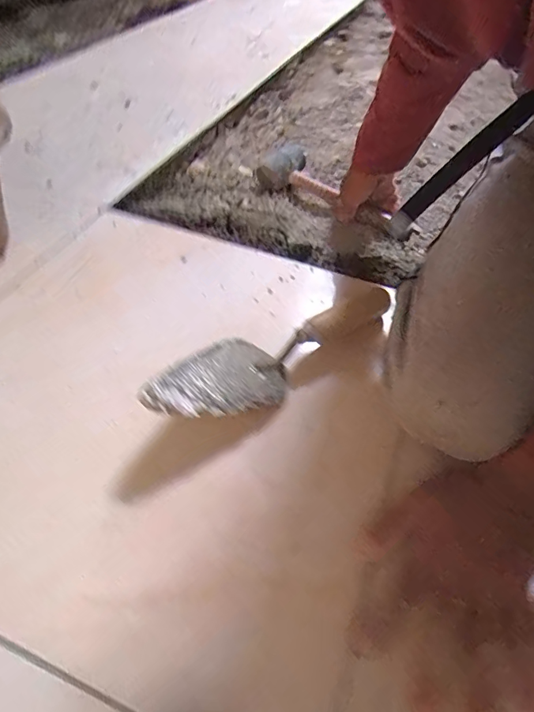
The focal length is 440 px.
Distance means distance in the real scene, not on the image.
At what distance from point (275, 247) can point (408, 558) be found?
1.560 ft

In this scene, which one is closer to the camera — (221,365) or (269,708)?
(269,708)

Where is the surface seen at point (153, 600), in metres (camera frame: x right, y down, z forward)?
(-0.086, 0.185, 0.336)

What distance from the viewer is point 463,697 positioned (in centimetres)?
29.7

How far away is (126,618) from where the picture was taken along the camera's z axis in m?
0.326

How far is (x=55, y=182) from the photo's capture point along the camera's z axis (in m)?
0.725

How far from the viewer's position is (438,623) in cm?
31.8

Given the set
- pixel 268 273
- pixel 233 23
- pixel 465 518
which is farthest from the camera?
pixel 233 23

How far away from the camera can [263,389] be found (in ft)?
1.468

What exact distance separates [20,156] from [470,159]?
0.719 meters

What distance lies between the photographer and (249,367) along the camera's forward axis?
456mm

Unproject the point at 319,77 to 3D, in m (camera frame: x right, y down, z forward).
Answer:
(0.150, -0.802, 1.276)

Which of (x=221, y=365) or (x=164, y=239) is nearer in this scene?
(x=221, y=365)

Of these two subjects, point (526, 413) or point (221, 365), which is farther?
point (221, 365)

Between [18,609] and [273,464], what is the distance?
0.225m

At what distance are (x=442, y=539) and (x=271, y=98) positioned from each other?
111.5 cm

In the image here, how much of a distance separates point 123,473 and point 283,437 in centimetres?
15.2

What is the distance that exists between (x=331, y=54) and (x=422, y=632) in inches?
61.74

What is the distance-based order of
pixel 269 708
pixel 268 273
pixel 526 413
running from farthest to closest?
1. pixel 268 273
2. pixel 526 413
3. pixel 269 708

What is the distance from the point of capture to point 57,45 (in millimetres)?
1646

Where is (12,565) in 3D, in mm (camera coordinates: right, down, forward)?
(-202, 166, 353)

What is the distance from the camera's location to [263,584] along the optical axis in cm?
34.1

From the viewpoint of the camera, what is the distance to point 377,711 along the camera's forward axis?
294 millimetres
